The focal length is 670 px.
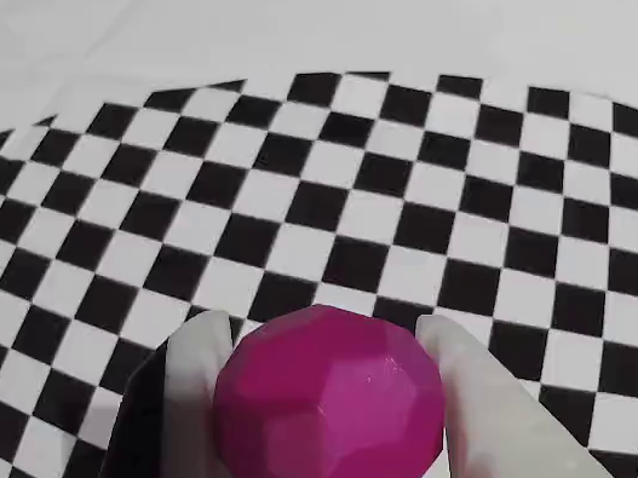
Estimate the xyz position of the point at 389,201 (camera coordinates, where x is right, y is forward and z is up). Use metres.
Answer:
(0.026, 0.244, 0.014)

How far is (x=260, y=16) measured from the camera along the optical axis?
12.12 inches

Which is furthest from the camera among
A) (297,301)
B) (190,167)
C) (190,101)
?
(190,101)

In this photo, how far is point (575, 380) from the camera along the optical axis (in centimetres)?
20.0

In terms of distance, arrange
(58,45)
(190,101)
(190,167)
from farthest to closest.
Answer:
(58,45)
(190,101)
(190,167)

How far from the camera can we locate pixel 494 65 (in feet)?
0.927

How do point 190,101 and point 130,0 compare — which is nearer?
point 190,101

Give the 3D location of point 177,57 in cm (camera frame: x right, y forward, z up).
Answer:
(-6.7, 29.5, 8.4)

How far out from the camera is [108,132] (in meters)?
0.270

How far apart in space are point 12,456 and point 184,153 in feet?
0.460

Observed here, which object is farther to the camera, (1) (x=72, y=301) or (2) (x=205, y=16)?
(2) (x=205, y=16)

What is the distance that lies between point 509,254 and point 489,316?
2.6 cm

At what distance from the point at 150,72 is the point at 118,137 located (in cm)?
4.1

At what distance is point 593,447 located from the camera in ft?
0.611

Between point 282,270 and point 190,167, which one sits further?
point 190,167

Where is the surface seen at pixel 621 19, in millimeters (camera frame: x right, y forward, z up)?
(159, 303, 116)

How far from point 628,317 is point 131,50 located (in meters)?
0.250

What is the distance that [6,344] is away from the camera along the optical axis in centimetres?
21.5

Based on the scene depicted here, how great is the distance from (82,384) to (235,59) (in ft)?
0.527

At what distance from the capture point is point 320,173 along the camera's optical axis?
25.3cm

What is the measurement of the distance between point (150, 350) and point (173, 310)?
1.7cm

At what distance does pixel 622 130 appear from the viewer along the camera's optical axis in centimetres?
26.0

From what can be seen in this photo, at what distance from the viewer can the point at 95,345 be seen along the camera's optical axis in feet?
0.707
